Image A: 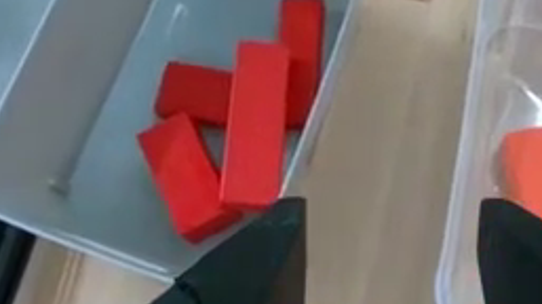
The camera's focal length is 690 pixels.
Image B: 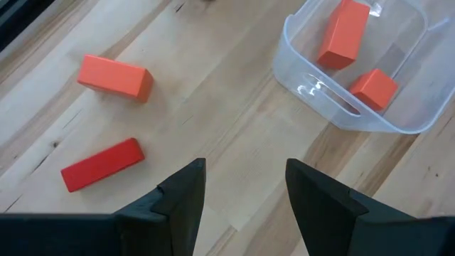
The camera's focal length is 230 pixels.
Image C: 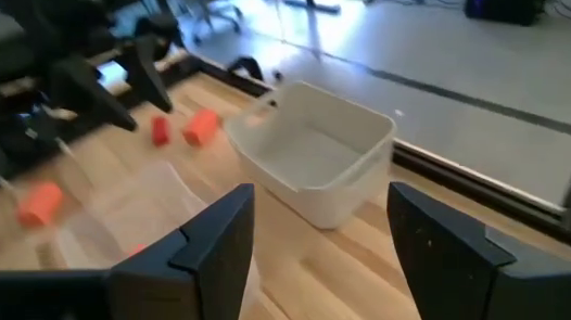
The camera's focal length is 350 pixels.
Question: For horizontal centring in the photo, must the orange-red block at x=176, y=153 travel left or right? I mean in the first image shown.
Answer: Right

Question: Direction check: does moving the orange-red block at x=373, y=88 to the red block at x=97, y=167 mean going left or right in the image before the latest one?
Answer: Left

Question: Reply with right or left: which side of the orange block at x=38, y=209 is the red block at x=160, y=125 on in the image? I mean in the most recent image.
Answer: Right

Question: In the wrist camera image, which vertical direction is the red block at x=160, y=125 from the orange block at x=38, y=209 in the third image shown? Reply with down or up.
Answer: Up

